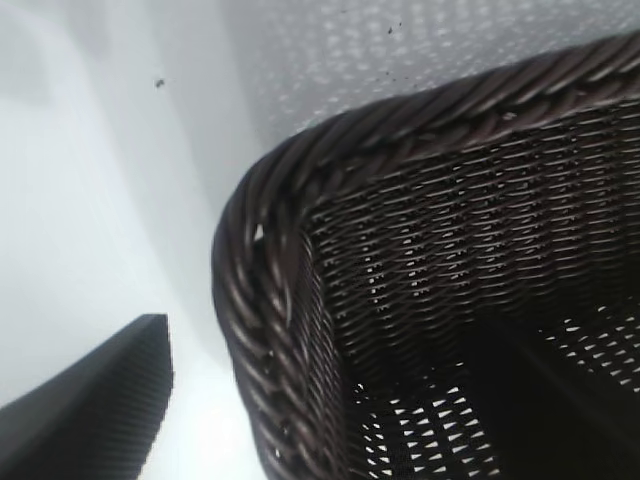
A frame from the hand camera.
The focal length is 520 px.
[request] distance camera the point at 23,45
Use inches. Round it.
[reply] Roughly 7 inches from the viewpoint.
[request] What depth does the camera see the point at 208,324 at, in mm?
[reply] Depth: 230 millimeters.
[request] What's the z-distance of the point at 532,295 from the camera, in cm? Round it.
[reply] Depth: 25 centimeters.
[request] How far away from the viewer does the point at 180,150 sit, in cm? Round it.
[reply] 20 centimeters.
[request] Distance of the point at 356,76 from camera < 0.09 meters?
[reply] no
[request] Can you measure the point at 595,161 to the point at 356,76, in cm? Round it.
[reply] Straight line: 11 centimeters.
